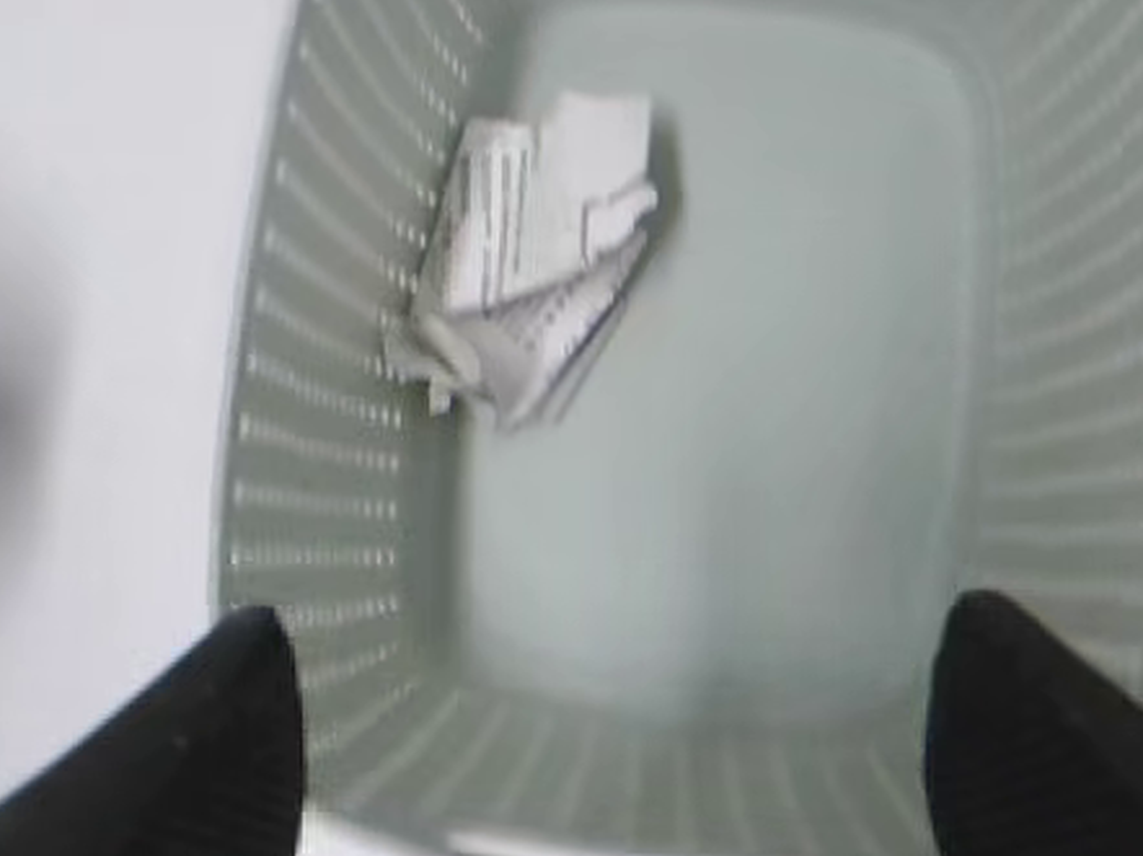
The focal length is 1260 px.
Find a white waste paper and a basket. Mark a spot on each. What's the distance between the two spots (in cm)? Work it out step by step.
White waste paper: at (536, 246), depth ≈ 27.4 cm
Basket: at (616, 647), depth ≈ 27.6 cm
Gap across the image ≈ 8.9 cm
Depth gap = 27.6 − 27.4 = 0.2 cm
Straight-line distance = √(gap across the image² + depth gap²) = √(8.9² + 0.2²) = 8.9 cm
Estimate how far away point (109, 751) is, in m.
0.091
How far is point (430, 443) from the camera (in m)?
0.280
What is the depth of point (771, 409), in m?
0.282
